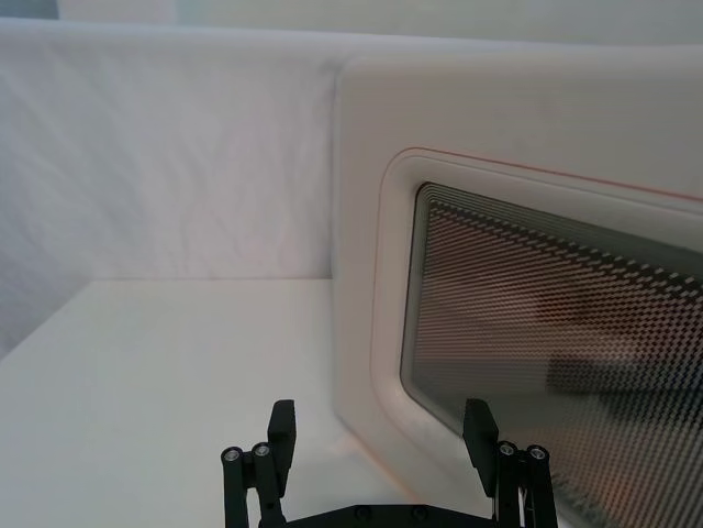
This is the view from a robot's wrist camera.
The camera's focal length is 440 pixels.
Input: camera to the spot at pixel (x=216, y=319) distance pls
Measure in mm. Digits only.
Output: 477
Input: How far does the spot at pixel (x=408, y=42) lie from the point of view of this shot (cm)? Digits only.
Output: 49.0
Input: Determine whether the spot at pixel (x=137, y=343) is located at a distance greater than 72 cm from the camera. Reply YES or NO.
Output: NO
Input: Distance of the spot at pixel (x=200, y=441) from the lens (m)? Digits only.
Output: 0.316
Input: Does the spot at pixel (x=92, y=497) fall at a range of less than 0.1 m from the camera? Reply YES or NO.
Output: NO
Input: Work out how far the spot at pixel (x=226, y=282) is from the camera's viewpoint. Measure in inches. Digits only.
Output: 22.2
